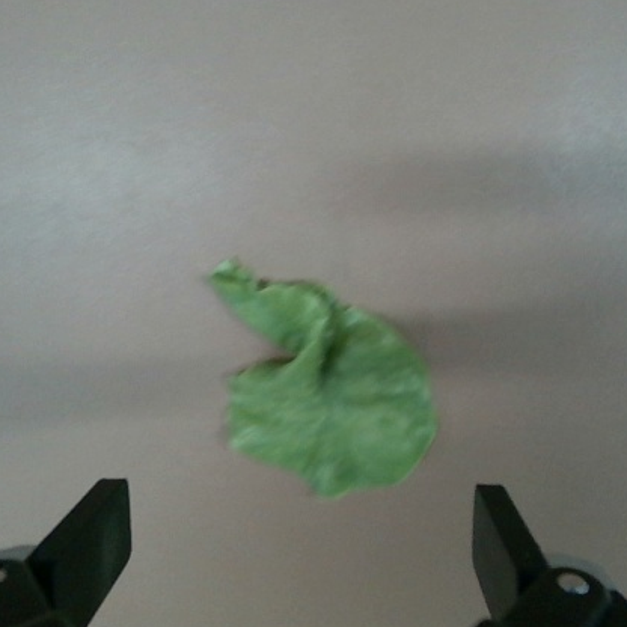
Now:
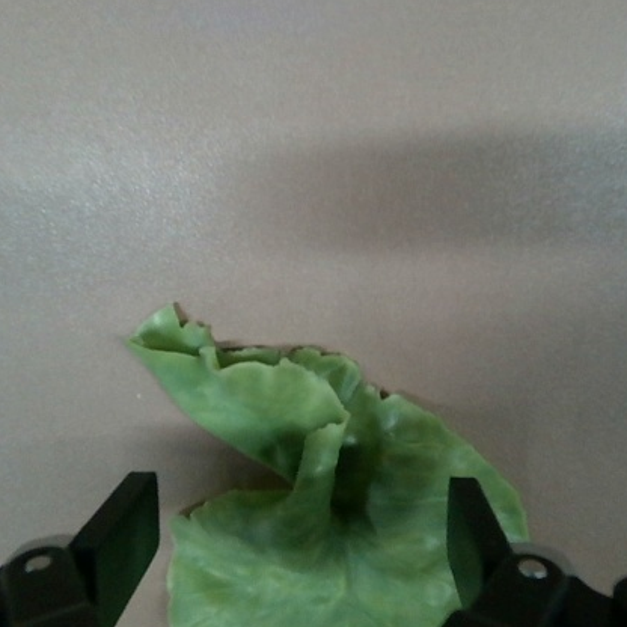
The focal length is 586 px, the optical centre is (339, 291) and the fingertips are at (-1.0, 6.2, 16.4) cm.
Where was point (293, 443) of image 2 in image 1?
[298, 333]
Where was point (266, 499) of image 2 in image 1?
[282, 365]
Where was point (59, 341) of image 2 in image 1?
[166, 278]
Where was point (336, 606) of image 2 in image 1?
[321, 424]
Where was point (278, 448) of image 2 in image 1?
[289, 335]
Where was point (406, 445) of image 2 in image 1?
[359, 334]
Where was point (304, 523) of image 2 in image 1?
[304, 378]
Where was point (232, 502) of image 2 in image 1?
[263, 368]
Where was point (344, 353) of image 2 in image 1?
[327, 284]
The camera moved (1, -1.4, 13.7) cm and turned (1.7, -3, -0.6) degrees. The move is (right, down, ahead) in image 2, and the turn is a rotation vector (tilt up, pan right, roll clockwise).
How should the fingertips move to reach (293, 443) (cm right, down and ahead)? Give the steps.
Same point in image 1: (298, 333)
Lens distortion: small
With the camera's turn undone = (298, 333) rotated by (-1.7, 3, 0.6) degrees = (328, 350)
Shift in y = 350 − 443 = -93 px
Pixels from centre = 350 − 291 = 59 px
Depth = (focal length × move down − pixels from centre × move ahead) / shift = (586 × (-1.4) − 59 × 13.7) / (-93) = (-820.4 − 808.3) / (-93) = -1628.7 / (-93) = 17.5 cm
Right of the camera = (x − centre x) × depth / focal length = (293 − 339) × 17.5 / 586 = -1.4 cm
Down from the camera = (y − centre y) × depth / focal length = (443 − 291) × 17.5 / 586 = 4.5 cm
Offset = (right, down, depth) − fingertips = (-1.4, 4.5, 17.5) − (-1.0, 6.2, 16.4) = (-0.4, -1.7, 1.1) cm
Is that point where the fingertips would close? maybe
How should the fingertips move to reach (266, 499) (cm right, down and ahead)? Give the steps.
Same point in image 1: (282, 365)
Lens distortion: small
With the camera's turn undone = (282, 365) rotated by (-1.7, 3, 0.6) degrees = (312, 382)
Shift in y = 382 − 499 = -117 px
Pixels from centre = 382 − 291 = 91 px
Depth = (focal length × move down − pixels from centre × move ahead) / shift = (586 × (-1.4) − 91 × 13.7) / (-117) = (-820.4 − 1246.7) / (-117) = -2067.1 / (-117) = 17.7 cm
Right of the camera = (x − centre x) × depth / focal length = (266 − 339) × 17.7 / 586 = -2.2 cm
Down from the camera = (y − centre y) × depth / focal length = (499 − 291) × 17.7 / 586 = 6.3 cm
Offset = (right, down, depth) − fingertips = (-2.2, 6.3, 17.7) − (-1.0, 6.2, 16.4) = (-1.2, 0.1, 1.3) cm
Is that point where the fingertips would close? maybe
